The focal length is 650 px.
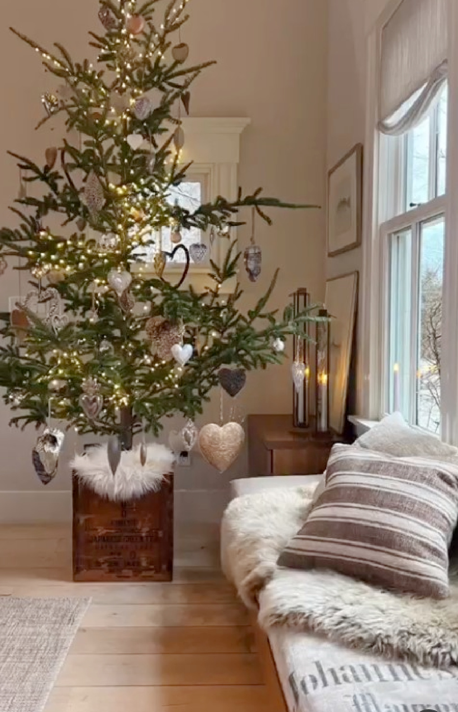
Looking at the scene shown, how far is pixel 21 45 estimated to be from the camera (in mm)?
3406

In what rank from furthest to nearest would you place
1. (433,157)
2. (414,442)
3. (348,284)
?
(348,284) → (433,157) → (414,442)

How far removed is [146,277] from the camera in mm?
3428

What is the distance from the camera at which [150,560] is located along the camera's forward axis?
2678mm

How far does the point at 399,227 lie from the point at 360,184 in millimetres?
392

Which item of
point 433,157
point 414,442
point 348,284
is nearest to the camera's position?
point 414,442

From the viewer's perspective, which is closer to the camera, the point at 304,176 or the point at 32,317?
the point at 32,317

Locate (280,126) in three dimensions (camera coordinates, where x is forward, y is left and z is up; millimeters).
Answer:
(3514, -276, 1243)

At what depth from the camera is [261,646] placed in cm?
197

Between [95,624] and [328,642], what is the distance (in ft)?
3.88

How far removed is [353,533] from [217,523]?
77.2 inches

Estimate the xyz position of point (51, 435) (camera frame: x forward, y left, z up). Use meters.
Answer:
(2.39, 0.65, -0.29)

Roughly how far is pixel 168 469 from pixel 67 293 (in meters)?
0.82

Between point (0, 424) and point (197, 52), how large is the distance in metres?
2.26

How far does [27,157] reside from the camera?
3426 millimetres

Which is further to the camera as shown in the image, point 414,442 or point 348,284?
point 348,284

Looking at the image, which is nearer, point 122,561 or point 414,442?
point 414,442

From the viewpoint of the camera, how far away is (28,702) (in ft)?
5.95

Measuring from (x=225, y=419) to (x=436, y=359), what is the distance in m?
1.50

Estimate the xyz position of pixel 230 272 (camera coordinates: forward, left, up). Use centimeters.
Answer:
(261, -1, 34)

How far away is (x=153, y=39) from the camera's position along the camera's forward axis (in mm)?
3160

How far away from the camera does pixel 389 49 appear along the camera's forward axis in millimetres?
2553

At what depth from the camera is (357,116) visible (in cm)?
300
